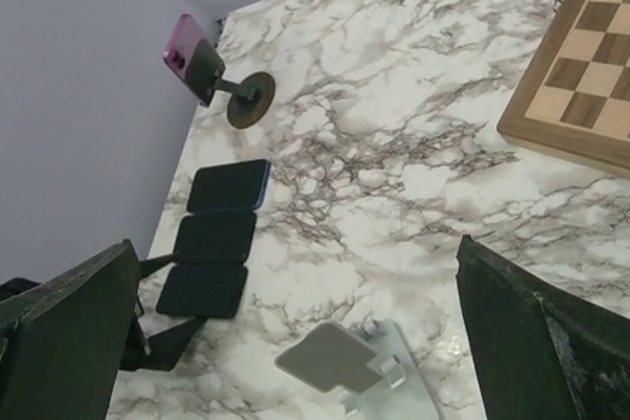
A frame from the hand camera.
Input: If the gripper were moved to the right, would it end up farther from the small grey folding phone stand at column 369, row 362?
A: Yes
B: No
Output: B
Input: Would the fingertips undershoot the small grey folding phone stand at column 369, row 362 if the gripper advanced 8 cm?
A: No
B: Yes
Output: B
